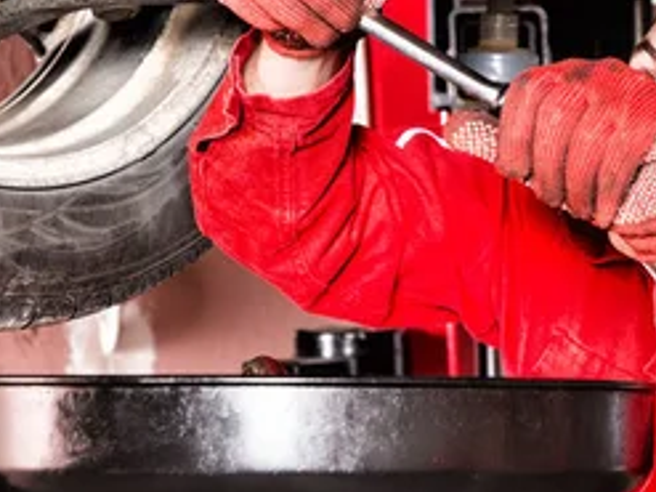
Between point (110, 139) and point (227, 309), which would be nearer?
point (110, 139)

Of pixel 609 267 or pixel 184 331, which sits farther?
pixel 184 331

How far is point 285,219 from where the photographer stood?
1627 millimetres

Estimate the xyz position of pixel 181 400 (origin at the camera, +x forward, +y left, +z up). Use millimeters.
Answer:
(1147, 81, -86)

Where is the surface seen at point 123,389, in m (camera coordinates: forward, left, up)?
(1.15, 0.11, -0.08)

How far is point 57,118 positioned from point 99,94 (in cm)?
5

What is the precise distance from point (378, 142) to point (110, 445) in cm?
60

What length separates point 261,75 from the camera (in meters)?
1.57

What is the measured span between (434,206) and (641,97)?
45 cm

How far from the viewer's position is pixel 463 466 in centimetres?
117

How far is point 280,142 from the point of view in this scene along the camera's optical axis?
1582mm

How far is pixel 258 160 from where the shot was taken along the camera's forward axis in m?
1.60

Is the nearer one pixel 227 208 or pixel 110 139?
pixel 227 208

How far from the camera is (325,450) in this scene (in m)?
1.14

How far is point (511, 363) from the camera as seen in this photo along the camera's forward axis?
1.75 metres

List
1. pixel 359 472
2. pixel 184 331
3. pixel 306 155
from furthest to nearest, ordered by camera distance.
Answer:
pixel 184 331
pixel 306 155
pixel 359 472

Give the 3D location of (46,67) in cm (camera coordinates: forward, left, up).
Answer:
(212, 29, 18)

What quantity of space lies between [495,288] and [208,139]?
302 mm

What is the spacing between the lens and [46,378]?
1178 millimetres

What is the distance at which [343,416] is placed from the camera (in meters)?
1.14

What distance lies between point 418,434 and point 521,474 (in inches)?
3.1

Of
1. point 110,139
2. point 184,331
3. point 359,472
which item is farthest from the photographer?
point 184,331

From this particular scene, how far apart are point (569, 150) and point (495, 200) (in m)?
0.46
